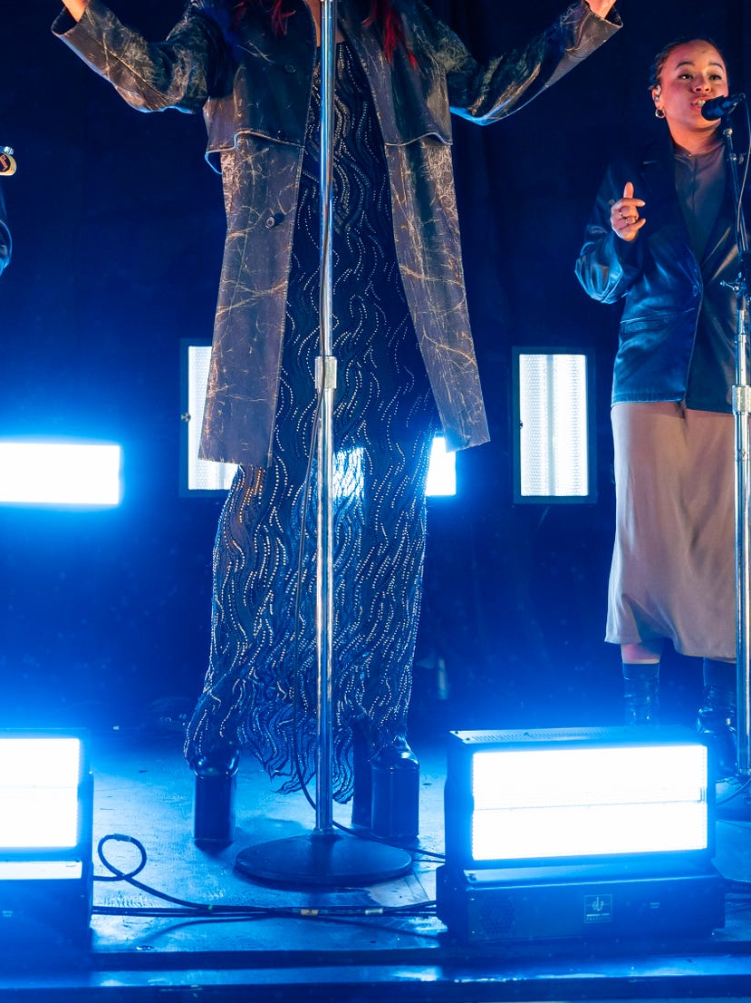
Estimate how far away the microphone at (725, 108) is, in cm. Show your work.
Opposite edges: (701, 108), (744, 101)
Actual span parallel to the image plane ≈ 9.9 cm
Span in pixels = sqrt((744 - 701)^2 + (108 - 101)^2) = 44 px
Focal length ≈ 1330 px
Depth = focal length * actual span / span in pixels = 1330 * 9.9 / 44 = 299.2 cm
